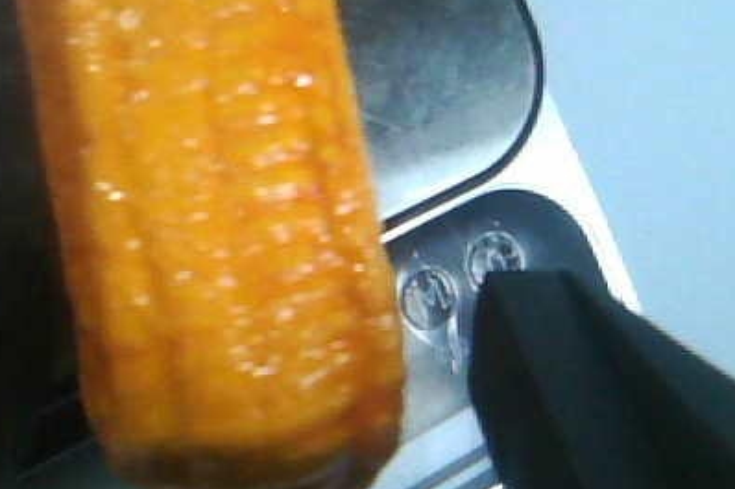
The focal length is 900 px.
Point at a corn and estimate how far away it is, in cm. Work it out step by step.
Pixel: (233, 283)
Opposite edges: (41, 135), (350, 80)
Size in pixels = sqrt((350 - 41)^2 + (135 - 80)^2) = 314 px
Real size: about 3.5 cm
Depth = focal length * real size / size in pixels = 900 * 3.5 / 314 = 10.0 cm
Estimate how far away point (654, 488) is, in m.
0.077
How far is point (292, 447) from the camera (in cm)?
9.5
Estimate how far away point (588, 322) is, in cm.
9.8
